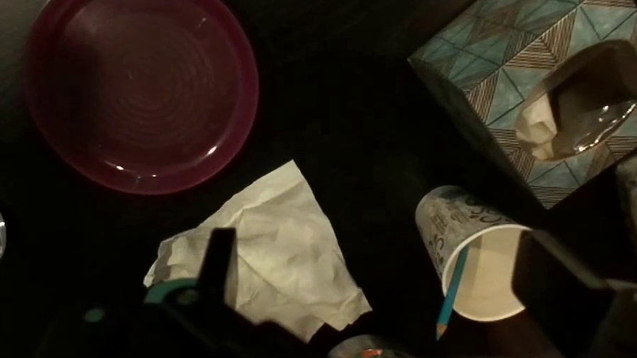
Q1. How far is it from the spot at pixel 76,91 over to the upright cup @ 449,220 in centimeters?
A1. 32.9 cm.

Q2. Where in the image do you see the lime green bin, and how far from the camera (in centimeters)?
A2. I can't spot any lime green bin.

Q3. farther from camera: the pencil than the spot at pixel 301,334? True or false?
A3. False.

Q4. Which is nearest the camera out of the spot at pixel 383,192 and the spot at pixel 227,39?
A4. The spot at pixel 227,39.

